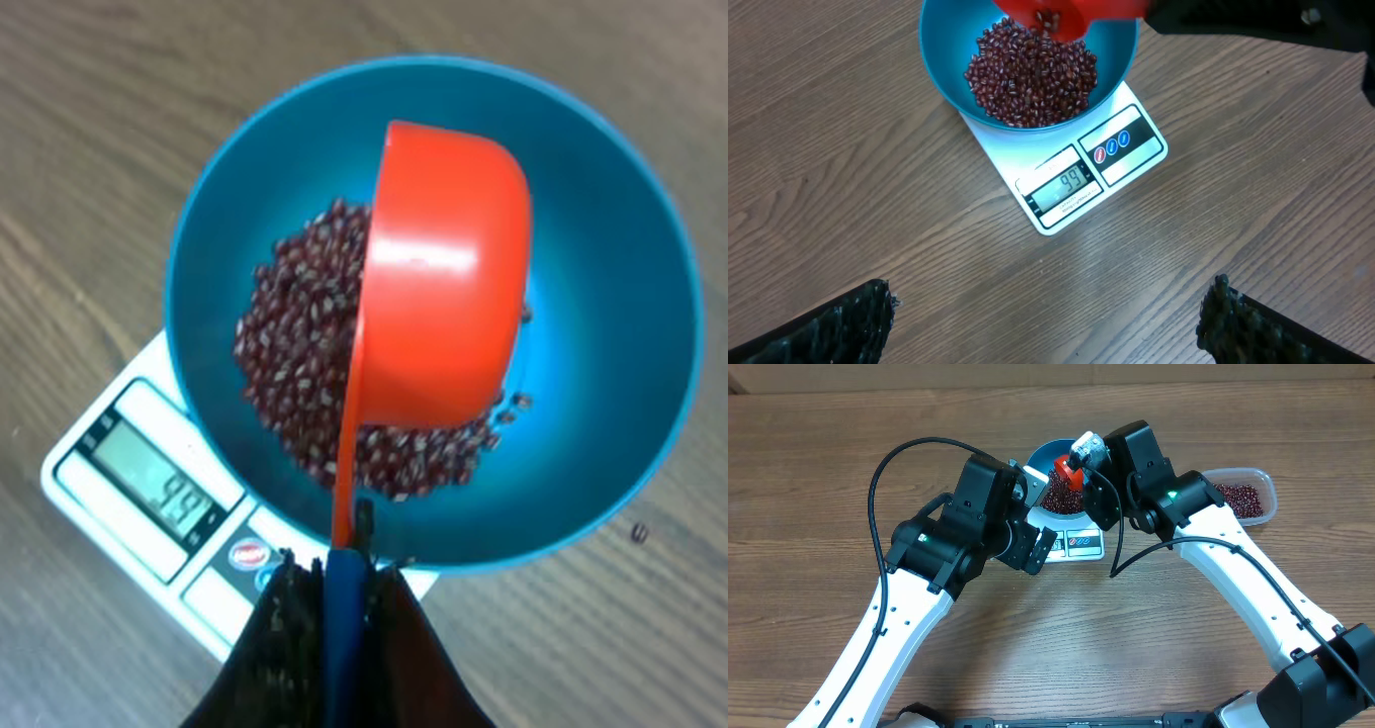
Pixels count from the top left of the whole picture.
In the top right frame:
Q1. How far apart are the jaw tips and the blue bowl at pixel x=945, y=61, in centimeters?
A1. 24.3 cm

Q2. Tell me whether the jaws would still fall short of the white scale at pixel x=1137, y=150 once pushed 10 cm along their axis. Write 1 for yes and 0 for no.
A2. 1

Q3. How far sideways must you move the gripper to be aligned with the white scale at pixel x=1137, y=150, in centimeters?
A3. 8.3 cm right

